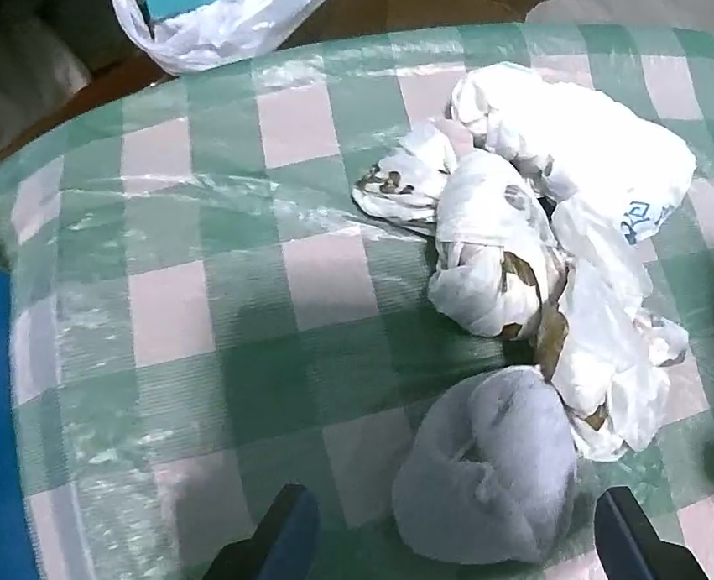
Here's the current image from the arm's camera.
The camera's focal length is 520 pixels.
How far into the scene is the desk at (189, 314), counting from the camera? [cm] 17.9
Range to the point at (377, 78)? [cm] 20.8
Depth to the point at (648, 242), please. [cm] 19.3
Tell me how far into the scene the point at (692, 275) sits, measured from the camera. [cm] 18.7
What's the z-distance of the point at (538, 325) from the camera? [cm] 15.3
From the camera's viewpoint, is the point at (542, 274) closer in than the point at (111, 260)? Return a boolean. True
